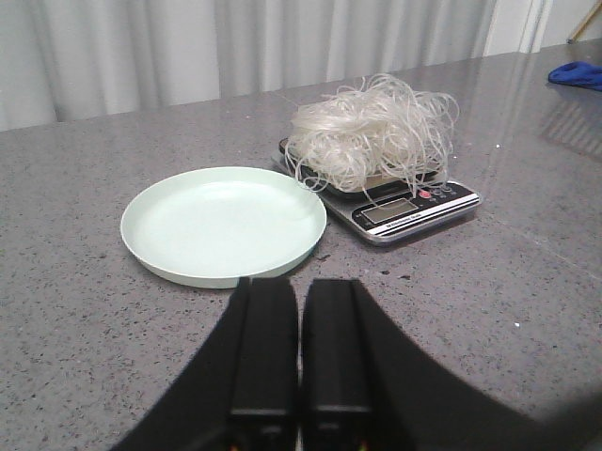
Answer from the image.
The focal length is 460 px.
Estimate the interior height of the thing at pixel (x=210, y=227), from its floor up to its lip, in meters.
0.018 m
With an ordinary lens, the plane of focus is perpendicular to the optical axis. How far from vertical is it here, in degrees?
34 deg
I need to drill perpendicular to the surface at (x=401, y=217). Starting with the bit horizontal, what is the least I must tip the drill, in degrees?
88 deg
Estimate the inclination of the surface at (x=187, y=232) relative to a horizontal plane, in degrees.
0 deg
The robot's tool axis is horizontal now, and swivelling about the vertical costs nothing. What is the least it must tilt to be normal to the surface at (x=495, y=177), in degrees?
90 deg
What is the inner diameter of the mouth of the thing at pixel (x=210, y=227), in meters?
0.179 m
